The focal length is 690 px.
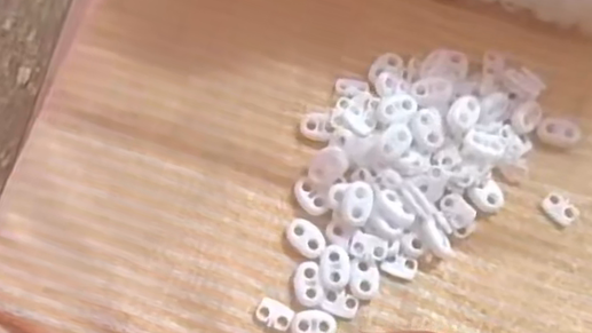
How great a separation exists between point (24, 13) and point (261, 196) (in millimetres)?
736

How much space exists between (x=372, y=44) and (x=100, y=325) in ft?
0.706

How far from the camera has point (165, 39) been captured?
393 mm

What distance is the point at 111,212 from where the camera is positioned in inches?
14.20

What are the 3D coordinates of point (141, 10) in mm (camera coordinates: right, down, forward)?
(-90, -91, 396)

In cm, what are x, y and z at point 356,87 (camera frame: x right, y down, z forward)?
(3.4, -4.4, 38.4)

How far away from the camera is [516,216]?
37.4 centimetres

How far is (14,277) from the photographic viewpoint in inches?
13.51

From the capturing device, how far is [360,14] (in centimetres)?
40.6

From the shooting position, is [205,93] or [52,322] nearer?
[52,322]

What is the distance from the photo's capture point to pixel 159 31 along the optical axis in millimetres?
393

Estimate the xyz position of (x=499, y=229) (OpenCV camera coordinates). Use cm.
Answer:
(10.8, 3.4, 37.1)

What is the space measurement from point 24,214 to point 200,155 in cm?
9.8

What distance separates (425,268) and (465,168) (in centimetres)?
5.6

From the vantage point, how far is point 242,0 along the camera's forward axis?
1.337 feet

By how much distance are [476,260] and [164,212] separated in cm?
16.7

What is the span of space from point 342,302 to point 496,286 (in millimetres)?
81

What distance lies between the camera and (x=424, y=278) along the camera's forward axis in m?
0.359

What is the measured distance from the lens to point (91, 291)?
34.3 cm

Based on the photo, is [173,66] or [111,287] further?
[173,66]

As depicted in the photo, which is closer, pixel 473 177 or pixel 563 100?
pixel 473 177
